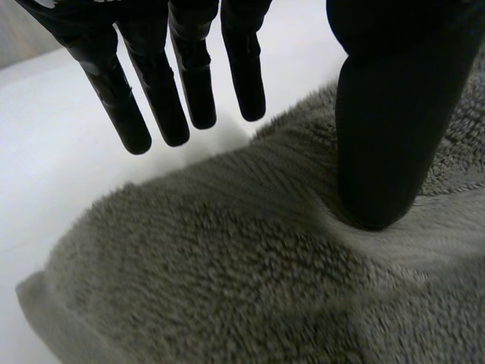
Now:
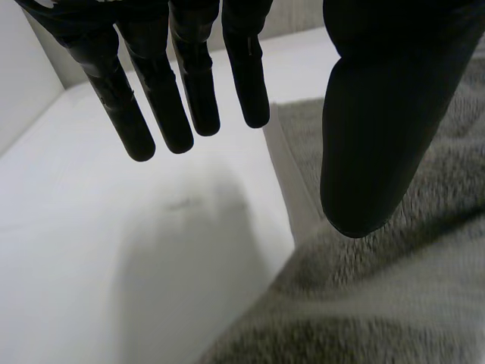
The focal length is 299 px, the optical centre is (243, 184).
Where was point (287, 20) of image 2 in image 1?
out of view
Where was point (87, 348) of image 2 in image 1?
out of view
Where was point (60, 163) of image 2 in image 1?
out of view
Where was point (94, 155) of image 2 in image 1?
[29, 159]
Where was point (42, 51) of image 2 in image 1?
out of view
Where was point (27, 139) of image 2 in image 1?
out of view
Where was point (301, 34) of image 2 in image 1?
out of view
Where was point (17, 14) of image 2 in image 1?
out of view
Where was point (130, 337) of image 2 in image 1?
out of view
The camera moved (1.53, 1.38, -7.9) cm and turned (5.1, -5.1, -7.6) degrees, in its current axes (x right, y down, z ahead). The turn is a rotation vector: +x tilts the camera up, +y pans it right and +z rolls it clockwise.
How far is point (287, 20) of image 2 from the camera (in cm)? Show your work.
Match in image 1: out of view, so can't triangulate
Estimated depth: about 70.8 cm
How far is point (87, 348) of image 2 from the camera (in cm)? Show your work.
Match in image 1: out of view, so can't triangulate
Estimated depth: about 18.4 cm
